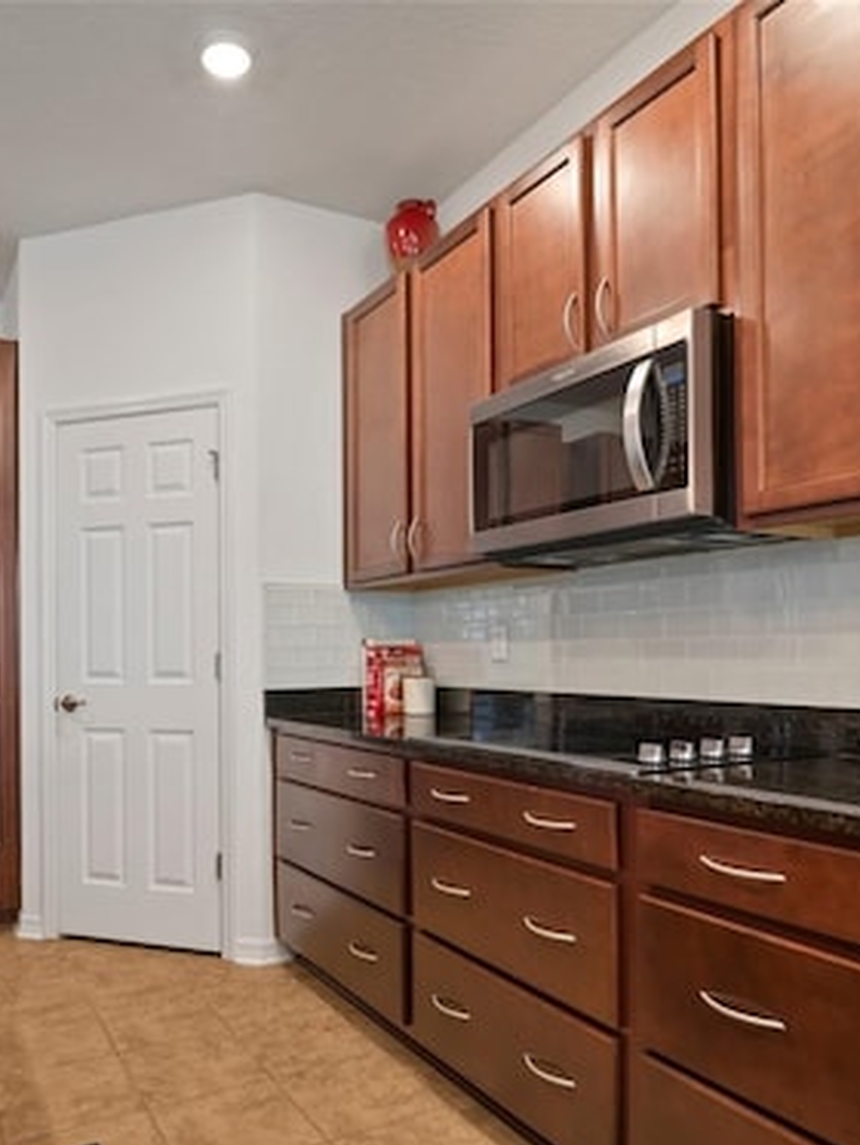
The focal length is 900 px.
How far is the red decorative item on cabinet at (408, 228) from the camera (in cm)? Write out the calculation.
Endpoints: (408, 198), (408, 261)
Physical size ≈ 22.3 cm
Size in the image = 261 - 198 = 63 px
Depth = focal length · physical size / size in the image = 900 · 22.3 / 63 = 318.6 cm
